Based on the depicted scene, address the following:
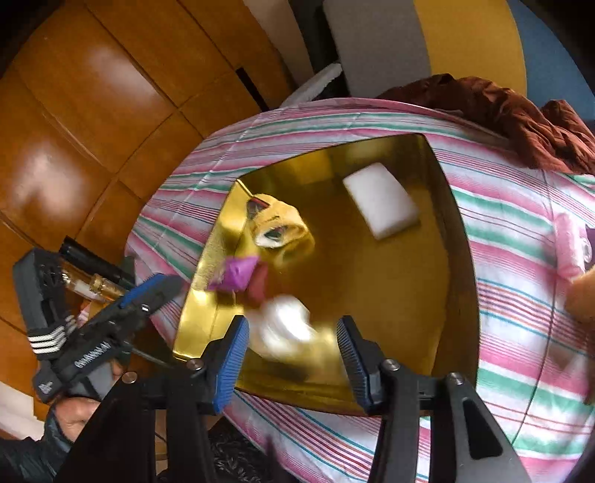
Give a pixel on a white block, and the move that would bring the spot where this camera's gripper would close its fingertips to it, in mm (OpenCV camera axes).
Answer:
(381,201), offset (95, -99, 96)

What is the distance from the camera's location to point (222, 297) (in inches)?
11.32

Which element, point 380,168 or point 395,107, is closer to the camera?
point 380,168

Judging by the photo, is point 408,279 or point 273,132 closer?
point 408,279

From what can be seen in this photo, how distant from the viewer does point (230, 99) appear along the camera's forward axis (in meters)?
0.88

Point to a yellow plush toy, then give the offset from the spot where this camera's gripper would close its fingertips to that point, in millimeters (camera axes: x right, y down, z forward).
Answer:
(277, 227), offset (-18, -73, 131)

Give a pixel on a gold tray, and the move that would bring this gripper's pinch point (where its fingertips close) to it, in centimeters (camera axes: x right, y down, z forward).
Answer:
(439,178), offset (14.4, -11.6, 5.2)

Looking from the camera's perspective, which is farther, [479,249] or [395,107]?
[395,107]

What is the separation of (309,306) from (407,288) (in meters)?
0.10

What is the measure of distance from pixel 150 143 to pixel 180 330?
829 millimetres

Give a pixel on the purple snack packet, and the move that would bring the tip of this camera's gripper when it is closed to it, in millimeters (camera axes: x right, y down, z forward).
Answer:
[238,273], offset (-60, -21, 118)

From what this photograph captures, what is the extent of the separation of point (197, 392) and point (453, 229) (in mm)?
217

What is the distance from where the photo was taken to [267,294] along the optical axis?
26.0cm

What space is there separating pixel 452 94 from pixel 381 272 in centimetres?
35.2

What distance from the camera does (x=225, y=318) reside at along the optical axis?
0.27 m

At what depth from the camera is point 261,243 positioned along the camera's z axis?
0.27 metres

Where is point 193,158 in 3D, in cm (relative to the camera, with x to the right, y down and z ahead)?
(-33.6, -34.4, 67.1)

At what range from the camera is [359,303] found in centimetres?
20.7

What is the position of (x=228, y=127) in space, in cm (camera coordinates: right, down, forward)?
(-22.0, -45.8, 67.4)

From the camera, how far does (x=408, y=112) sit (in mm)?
309

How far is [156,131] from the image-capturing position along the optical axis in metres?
0.68
